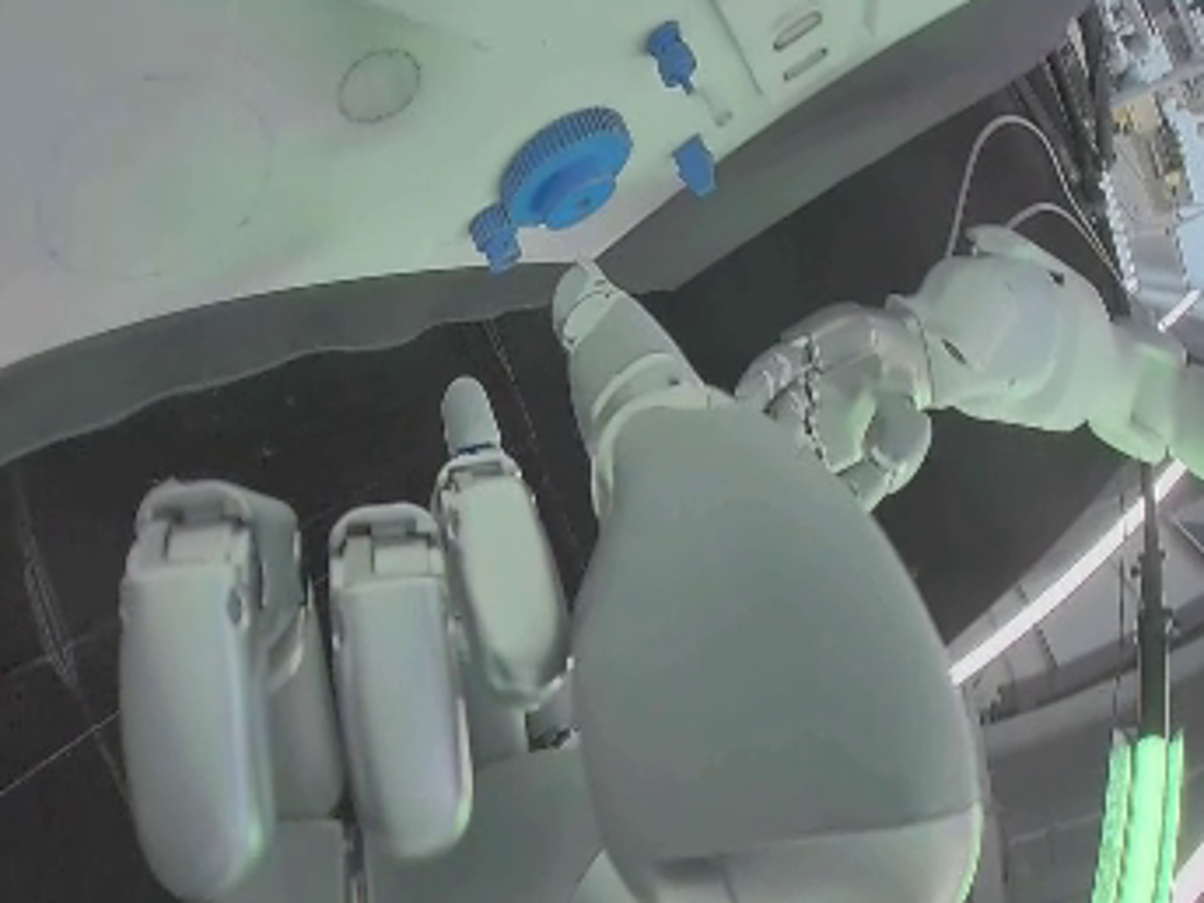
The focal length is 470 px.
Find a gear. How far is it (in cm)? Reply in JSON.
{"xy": [565, 176], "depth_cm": 17.8}
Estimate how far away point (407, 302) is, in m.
0.249
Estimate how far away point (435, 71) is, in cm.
10.8
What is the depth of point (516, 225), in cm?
19.7
